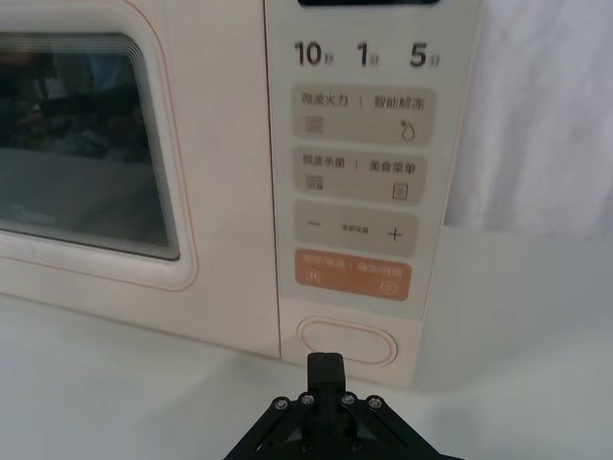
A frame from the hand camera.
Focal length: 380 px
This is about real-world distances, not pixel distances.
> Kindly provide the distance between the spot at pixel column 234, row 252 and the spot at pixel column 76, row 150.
4.3 inches
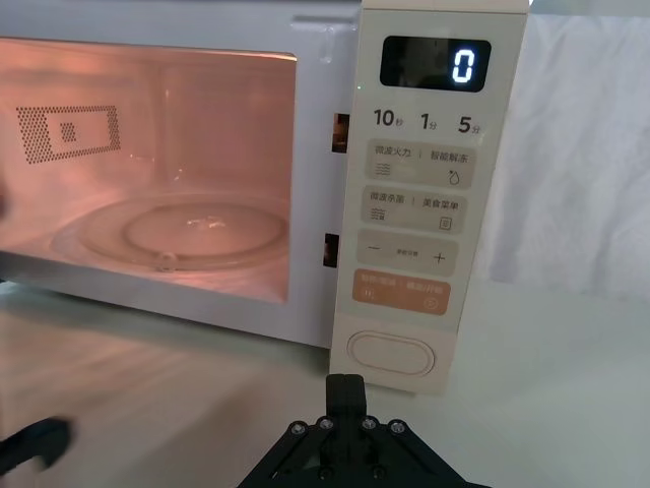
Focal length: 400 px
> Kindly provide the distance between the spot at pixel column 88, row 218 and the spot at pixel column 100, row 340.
7.2 inches
